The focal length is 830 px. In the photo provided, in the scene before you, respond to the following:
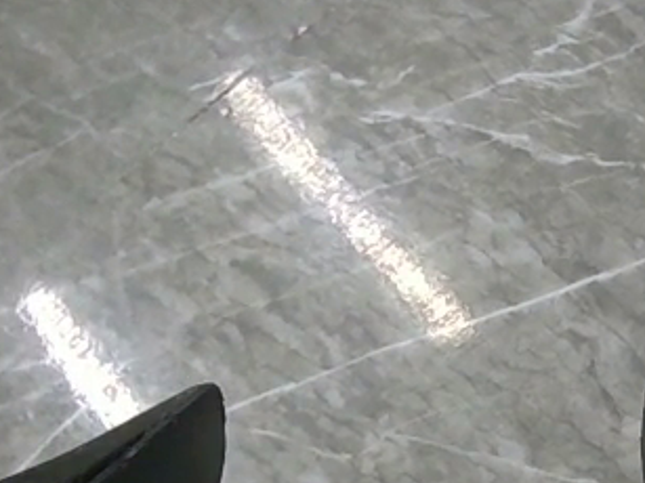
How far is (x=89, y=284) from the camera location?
403 mm

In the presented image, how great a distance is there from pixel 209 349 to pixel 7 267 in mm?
108

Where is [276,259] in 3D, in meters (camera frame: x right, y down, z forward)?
(-0.020, 0.009, 0.389)

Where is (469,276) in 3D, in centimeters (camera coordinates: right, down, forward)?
(6.6, 1.6, 36.8)

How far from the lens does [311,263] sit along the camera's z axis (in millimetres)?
385

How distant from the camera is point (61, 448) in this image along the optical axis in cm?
38.1

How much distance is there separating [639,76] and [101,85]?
264 millimetres

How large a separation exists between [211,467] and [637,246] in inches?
10.55

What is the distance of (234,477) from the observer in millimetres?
361

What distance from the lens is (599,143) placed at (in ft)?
1.23

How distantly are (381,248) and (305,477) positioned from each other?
0.352 feet

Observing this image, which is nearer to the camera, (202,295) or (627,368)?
(627,368)

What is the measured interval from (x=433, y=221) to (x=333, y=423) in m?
0.10

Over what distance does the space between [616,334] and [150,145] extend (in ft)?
0.78

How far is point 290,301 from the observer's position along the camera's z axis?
381mm

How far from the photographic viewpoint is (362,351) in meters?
0.37

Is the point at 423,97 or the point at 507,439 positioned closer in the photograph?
the point at 507,439

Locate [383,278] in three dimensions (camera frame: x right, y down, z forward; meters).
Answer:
(0.028, 0.017, 0.376)

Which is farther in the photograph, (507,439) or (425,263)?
(425,263)

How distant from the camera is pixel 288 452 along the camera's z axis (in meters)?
0.36

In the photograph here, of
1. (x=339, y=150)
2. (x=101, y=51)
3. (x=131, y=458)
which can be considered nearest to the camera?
(x=131, y=458)

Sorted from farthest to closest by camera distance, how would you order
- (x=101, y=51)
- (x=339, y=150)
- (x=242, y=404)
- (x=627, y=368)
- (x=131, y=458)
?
(x=101, y=51)
(x=339, y=150)
(x=242, y=404)
(x=627, y=368)
(x=131, y=458)

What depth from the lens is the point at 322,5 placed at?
427mm
